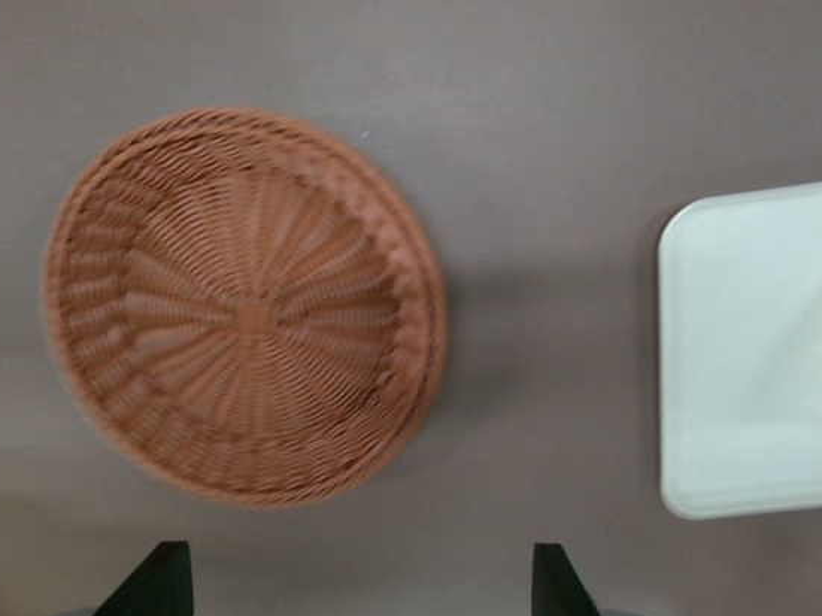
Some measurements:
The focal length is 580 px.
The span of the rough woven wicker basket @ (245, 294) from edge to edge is twenty-nine centimetres.
